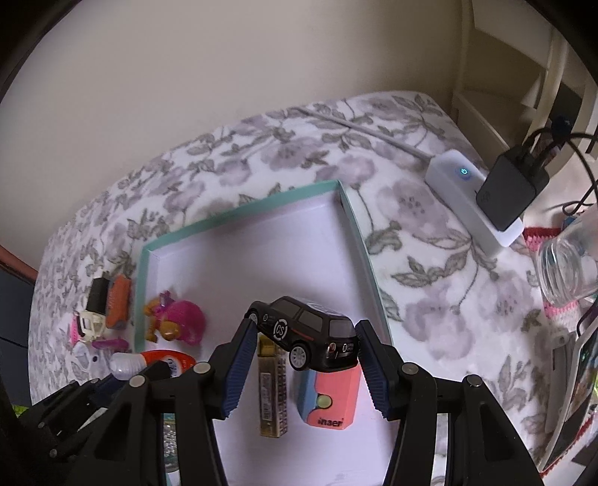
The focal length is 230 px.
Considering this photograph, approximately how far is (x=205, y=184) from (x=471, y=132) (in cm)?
45.4

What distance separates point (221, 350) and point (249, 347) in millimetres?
18

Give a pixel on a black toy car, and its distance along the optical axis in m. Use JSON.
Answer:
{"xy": [305, 333], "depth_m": 0.099}

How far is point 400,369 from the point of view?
74mm

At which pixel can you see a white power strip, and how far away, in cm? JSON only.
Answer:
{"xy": [467, 194], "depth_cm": 16.8}

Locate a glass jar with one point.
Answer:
[568,269]

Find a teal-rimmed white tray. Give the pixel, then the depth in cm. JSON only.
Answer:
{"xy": [239, 213], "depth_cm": 21.6}

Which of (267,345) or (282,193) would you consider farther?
(282,193)

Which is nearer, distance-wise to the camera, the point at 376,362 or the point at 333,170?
the point at 376,362

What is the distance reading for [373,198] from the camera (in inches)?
8.59

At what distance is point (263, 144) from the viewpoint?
0.937 ft

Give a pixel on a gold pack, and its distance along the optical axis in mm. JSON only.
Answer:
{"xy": [273, 389], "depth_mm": 147}

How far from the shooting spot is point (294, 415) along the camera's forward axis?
155 millimetres

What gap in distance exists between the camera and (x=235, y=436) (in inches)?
6.07

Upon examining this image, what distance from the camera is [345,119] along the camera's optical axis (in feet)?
0.911

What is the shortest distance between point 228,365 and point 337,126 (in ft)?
1.006

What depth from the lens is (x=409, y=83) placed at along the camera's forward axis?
28.7 cm

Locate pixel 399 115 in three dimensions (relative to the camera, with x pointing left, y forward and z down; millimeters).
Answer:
(-141, 264, -216)

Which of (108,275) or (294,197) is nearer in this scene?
(294,197)

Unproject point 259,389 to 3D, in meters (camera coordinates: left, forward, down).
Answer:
(0.032, 0.149, 0.092)

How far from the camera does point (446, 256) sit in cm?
18.0

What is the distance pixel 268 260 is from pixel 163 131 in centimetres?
36.2
